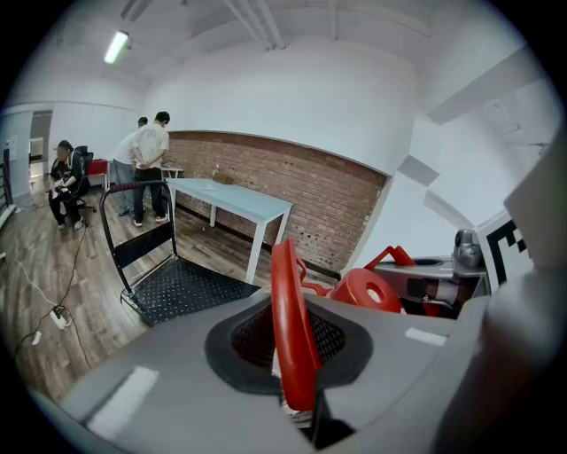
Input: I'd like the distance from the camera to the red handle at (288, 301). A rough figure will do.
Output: 8 cm
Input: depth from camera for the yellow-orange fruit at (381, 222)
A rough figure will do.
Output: I can't tell, because I don't see any yellow-orange fruit.
